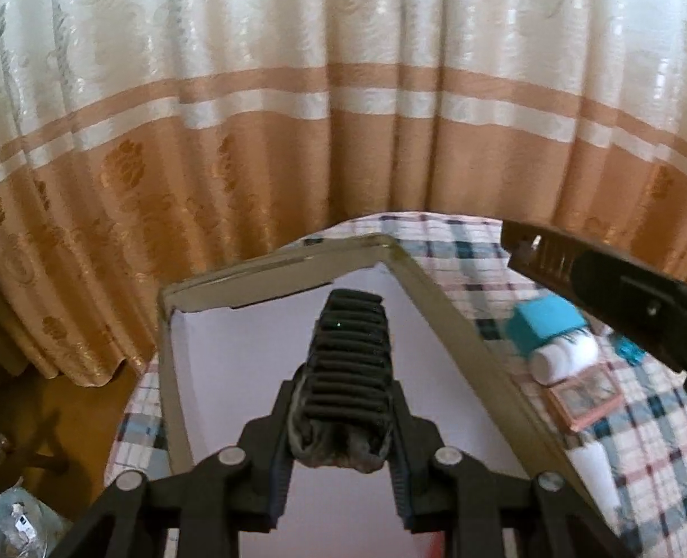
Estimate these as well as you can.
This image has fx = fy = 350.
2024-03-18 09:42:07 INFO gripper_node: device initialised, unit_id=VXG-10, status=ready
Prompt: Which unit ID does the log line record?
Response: The log line records the unit ID VXG-10.

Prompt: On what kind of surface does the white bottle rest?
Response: On a checked tablecloth.

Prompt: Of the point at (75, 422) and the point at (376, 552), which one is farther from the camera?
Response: the point at (75, 422)

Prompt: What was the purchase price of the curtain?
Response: The photo cannot show that.

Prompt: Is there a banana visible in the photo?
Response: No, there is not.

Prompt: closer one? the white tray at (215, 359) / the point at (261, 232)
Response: the white tray at (215, 359)

